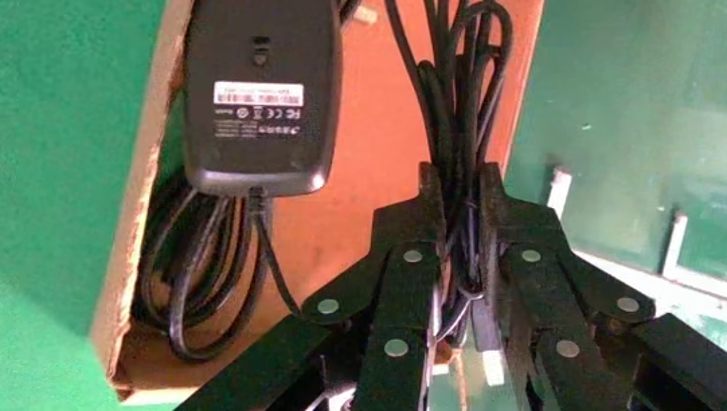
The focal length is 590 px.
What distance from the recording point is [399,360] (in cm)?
8.8

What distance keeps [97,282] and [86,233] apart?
0.88 inches

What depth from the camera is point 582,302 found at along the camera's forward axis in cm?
10.0

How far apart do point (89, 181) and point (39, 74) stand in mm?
45

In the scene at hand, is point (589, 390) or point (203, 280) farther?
point (203, 280)

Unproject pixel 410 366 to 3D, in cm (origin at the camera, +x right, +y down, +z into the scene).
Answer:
(0.7, 2.3, 8.7)

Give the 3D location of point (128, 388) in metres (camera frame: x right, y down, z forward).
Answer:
(-0.088, 0.069, 0.233)

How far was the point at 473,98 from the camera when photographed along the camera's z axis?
14.2 centimetres

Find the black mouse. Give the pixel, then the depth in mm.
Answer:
(258, 65), 218 mm

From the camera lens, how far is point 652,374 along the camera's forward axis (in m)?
0.090

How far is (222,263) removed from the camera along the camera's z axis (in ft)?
0.915

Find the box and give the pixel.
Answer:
(378,130)

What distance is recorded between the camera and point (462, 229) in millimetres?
145

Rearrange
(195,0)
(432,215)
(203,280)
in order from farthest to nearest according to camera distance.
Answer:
(203,280) → (195,0) → (432,215)

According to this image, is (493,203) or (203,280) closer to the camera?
(493,203)

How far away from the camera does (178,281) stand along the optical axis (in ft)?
0.823

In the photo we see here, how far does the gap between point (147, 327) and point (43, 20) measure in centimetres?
13.0

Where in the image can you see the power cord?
[457, 32]

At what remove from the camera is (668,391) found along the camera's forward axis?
0.088 metres

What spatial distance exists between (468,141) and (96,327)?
0.636ft
